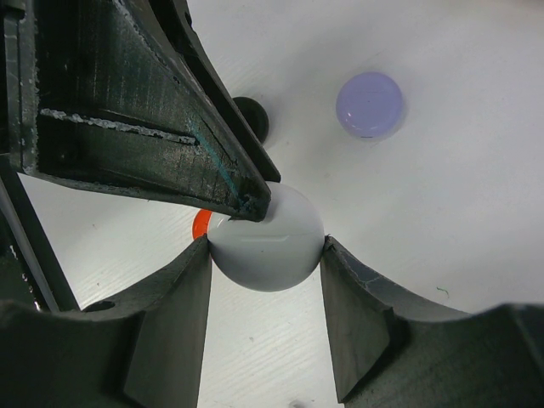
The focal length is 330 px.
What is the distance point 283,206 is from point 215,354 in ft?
0.718

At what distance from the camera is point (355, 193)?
0.869ft

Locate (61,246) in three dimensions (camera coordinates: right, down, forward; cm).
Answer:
(-21.9, 4.3, 34.2)

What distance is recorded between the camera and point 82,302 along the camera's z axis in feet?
1.094

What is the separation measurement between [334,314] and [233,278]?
47 mm

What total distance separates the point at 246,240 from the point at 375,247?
16.1cm

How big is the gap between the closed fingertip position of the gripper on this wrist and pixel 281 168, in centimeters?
14.1

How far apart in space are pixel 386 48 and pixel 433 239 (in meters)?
0.153

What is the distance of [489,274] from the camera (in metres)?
0.238

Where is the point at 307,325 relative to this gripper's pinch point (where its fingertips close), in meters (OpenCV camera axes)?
(0.031, 0.083, 0.123)

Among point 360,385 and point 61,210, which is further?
point 61,210

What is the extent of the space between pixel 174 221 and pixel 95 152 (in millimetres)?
196

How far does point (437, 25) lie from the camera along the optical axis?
0.825 ft

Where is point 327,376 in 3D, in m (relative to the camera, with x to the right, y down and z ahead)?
(0.045, 0.139, 0.267)

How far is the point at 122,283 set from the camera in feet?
1.053

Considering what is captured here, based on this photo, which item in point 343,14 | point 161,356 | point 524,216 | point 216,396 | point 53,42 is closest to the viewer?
point 161,356

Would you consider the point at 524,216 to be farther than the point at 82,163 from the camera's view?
Yes

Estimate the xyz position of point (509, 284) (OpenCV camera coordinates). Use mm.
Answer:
(170, 57, 235)

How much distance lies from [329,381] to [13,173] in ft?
1.275

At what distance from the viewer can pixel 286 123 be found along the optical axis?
11.08 inches

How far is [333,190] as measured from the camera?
27.0 cm

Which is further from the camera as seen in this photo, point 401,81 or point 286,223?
point 401,81

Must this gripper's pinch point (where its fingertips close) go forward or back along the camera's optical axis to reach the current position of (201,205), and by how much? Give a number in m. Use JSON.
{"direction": "back", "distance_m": 0.027}

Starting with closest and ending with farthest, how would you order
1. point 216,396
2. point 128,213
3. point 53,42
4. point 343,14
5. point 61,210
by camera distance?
1. point 53,42
2. point 343,14
3. point 216,396
4. point 128,213
5. point 61,210

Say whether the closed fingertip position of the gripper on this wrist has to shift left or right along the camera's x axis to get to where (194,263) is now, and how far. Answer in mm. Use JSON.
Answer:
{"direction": "left", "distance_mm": 24}

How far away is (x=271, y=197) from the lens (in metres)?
0.129

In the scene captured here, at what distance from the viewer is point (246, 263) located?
132mm
